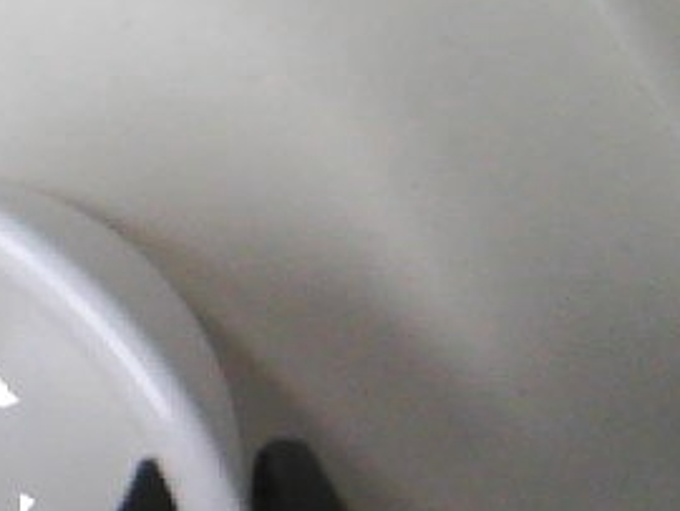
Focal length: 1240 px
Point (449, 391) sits 19 centimeters from the camera.
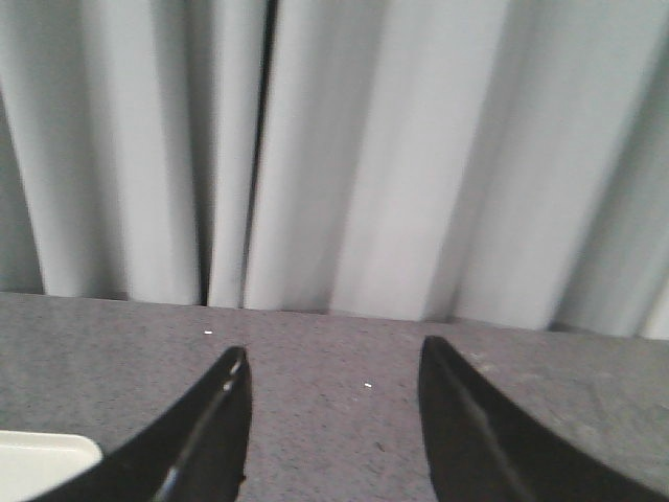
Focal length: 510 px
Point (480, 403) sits 8 centimeters from the camera.
